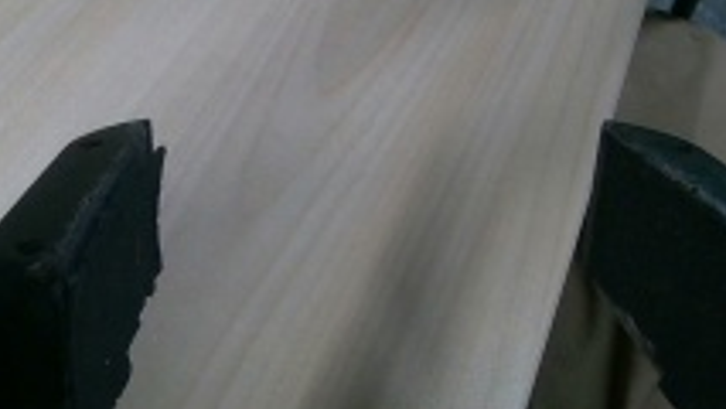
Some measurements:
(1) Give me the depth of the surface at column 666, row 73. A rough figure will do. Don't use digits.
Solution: eleven inches
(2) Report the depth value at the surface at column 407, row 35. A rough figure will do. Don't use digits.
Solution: eight inches
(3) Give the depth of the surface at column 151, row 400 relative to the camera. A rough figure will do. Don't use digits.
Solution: six inches
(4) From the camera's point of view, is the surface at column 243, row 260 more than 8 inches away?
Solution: no
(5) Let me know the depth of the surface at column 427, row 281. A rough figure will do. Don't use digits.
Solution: six inches
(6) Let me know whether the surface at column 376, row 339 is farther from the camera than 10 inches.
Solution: no
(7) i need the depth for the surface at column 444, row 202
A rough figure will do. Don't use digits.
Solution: seven inches
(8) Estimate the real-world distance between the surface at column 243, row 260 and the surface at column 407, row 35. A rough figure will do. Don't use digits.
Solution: three inches
